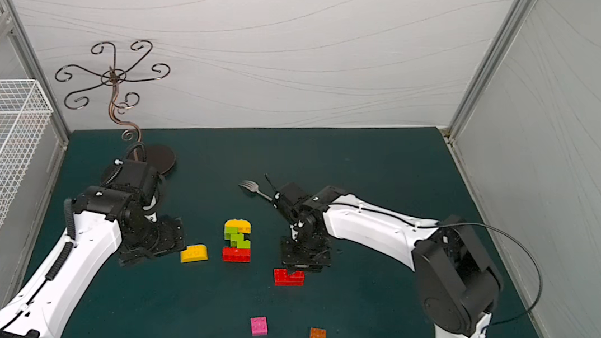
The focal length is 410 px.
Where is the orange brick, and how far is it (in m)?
(318, 336), 0.841 m
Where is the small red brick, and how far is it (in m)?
(231, 254), 0.959 m
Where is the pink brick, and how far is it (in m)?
(259, 325), 0.857 m
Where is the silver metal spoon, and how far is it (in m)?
(252, 186), 1.102 m
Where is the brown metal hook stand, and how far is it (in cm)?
(162, 159), 114.1 cm
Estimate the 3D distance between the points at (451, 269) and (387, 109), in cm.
74.8
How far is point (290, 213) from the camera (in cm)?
76.4
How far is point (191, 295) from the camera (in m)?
0.914
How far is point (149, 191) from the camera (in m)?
0.675
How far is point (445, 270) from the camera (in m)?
0.509
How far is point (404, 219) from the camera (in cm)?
57.9
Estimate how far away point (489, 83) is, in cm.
110.7
